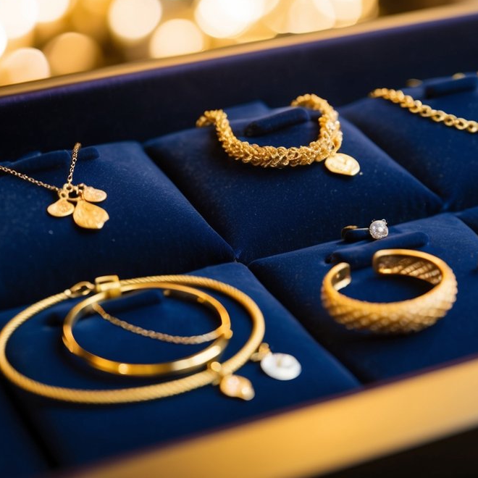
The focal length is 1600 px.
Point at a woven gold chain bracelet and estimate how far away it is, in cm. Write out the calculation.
Location: (282, 153)
Edge pixels: (197, 123), (358, 164)
Span in the image = √((358 - 197)² + (164 - 123)²) = 166 px
Real span ≈ 5.3 cm
Depth = focal length × real span / span in the image = 1600 × 5.3 / 166 = 51.1 cm
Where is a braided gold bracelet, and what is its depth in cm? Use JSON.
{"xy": [146, 391], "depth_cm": 41.6}
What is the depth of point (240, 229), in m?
0.490
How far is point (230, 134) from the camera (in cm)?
51.6
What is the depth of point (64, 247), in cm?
46.9
